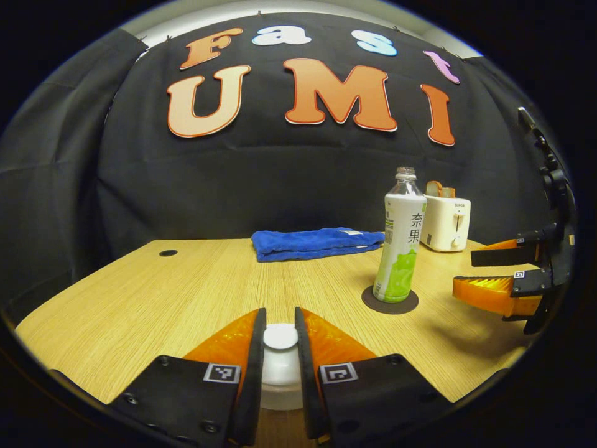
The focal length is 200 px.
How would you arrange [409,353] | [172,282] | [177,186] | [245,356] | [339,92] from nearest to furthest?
[245,356] → [409,353] → [172,282] → [339,92] → [177,186]

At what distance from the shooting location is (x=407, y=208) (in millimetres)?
233

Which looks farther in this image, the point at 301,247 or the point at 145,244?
the point at 145,244

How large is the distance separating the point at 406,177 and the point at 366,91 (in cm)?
51.6

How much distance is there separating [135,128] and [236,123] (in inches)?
17.24

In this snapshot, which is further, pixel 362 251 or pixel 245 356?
pixel 362 251

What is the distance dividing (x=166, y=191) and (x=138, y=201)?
148mm

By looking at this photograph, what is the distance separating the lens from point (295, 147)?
567mm

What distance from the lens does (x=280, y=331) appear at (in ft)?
0.352

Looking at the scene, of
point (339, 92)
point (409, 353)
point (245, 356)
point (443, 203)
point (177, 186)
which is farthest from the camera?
point (177, 186)

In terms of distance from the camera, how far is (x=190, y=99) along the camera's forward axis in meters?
0.500

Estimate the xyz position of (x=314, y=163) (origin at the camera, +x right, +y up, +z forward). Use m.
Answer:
(0.052, 0.209, 0.586)

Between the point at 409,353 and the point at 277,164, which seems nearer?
the point at 409,353

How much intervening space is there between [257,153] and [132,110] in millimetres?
621

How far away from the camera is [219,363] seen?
0.229 ft

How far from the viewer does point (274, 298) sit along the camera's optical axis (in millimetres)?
313

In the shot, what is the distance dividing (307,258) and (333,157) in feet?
1.159

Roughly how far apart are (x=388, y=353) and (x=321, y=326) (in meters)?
0.143

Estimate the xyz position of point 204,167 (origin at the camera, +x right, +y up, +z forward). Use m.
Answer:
(-0.299, 0.210, 0.570)

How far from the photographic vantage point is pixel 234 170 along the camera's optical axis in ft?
1.903

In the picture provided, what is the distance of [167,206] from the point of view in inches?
23.49

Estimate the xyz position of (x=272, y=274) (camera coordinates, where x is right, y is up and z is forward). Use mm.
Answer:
(-55, -124, 412)

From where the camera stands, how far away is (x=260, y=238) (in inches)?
21.74
